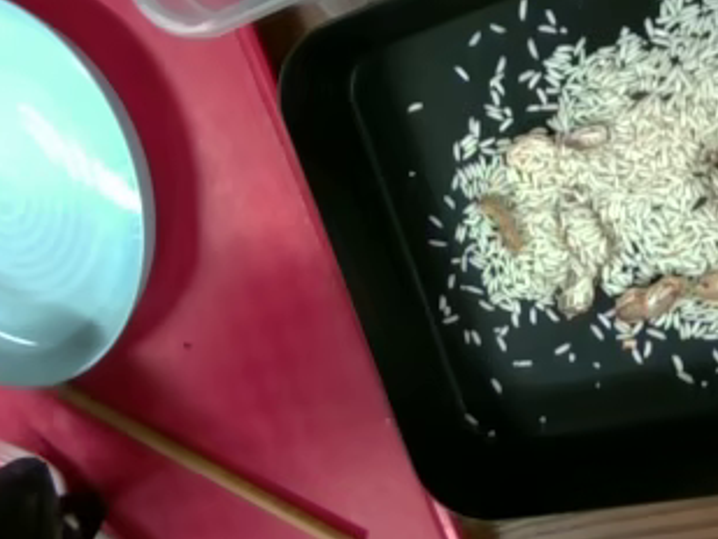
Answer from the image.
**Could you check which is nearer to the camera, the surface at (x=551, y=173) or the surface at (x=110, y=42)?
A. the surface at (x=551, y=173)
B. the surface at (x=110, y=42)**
A

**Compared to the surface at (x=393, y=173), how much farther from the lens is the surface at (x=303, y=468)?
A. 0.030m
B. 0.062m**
B

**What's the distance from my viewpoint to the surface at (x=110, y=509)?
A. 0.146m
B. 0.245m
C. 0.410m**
C

